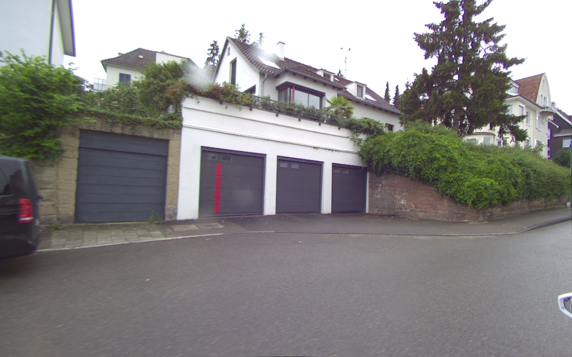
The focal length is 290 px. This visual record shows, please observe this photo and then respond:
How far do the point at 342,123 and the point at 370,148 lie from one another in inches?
76.6

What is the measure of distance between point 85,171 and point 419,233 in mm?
9932

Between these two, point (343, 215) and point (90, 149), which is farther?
point (343, 215)

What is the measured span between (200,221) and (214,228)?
3.59 feet

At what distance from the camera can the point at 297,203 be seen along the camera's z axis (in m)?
13.2

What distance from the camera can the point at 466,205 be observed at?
1148cm

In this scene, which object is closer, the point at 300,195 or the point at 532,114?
the point at 300,195

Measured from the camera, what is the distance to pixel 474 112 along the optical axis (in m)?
18.1

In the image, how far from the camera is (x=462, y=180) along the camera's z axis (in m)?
11.5

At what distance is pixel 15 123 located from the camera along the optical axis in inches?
307

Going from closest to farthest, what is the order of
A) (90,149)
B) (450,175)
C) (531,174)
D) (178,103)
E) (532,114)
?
1. (90,149)
2. (178,103)
3. (450,175)
4. (531,174)
5. (532,114)

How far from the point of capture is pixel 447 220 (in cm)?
1106

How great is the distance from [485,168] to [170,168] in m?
12.0

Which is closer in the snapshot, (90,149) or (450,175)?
(90,149)

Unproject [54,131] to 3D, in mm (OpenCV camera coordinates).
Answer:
(-6532, -1337, 8197)

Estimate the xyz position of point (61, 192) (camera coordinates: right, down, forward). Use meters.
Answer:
(-6.46, 0.33, 8.35)

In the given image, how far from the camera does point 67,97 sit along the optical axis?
7602 mm

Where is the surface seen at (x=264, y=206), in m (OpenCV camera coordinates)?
(-0.95, 1.04, 11.99)

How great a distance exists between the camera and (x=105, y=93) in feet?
30.5

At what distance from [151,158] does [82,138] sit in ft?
6.37

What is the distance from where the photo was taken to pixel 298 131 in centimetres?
1321

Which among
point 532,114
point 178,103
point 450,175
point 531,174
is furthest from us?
point 532,114

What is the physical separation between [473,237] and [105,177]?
10.7 meters
